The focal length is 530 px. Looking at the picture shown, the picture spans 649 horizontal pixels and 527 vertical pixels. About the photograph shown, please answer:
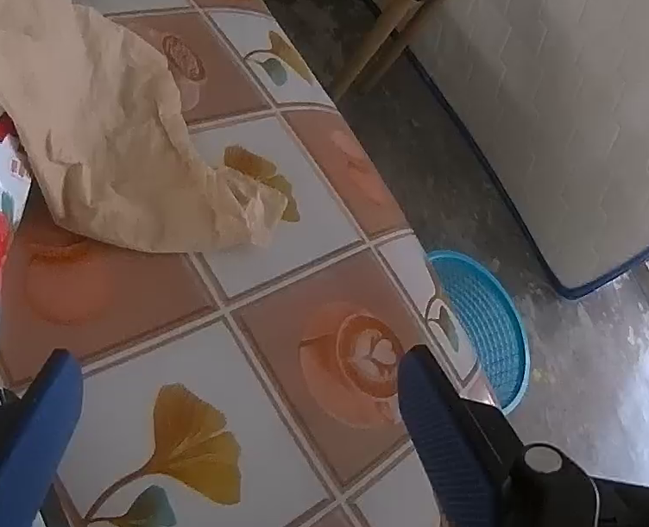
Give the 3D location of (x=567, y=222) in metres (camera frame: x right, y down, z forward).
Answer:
(0.617, -0.093, 1.239)

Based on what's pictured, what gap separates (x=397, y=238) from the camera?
0.316 m

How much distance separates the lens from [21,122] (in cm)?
15.5

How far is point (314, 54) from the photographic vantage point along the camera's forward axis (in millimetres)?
1211

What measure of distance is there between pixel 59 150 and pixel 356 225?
0.166 m

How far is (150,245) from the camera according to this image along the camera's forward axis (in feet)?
0.724

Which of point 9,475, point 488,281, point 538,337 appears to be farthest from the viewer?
point 538,337

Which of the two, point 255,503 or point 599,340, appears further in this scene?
point 599,340

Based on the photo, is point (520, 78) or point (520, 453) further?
point (520, 78)

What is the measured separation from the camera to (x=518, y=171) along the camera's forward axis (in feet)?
4.279

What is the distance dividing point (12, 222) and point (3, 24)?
0.083m

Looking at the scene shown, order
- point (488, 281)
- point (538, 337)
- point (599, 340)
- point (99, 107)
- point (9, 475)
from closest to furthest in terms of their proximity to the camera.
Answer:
point (9, 475), point (99, 107), point (488, 281), point (538, 337), point (599, 340)

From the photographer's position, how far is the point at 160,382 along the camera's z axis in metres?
0.195

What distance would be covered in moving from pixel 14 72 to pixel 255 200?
133 millimetres

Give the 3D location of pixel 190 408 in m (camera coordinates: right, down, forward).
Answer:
(-0.051, 0.057, 0.197)

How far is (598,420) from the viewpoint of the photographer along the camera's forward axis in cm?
115.1

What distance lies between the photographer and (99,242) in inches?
8.26

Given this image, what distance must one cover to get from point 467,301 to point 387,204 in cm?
52.9

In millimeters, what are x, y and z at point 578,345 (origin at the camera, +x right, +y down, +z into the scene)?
(653, 214, 1237)

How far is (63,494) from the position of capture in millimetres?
156

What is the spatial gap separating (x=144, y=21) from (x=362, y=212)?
17.9 centimetres

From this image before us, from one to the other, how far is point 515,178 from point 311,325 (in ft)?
3.955

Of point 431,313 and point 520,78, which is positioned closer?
point 431,313
